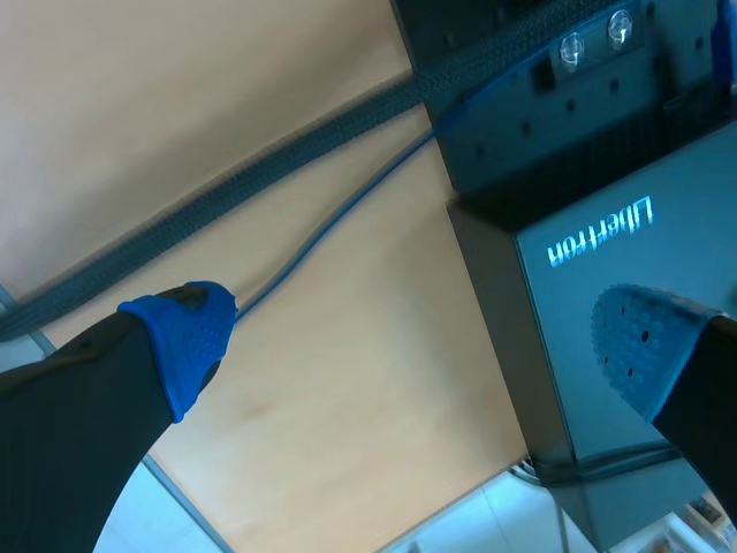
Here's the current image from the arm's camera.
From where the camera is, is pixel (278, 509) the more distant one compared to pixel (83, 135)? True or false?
true

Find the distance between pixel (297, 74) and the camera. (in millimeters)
The camera is 226 mm from pixel (297, 74).

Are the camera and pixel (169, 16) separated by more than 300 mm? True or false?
false

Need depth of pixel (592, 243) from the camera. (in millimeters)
213 mm.

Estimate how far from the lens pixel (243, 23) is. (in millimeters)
Maybe 213 mm.

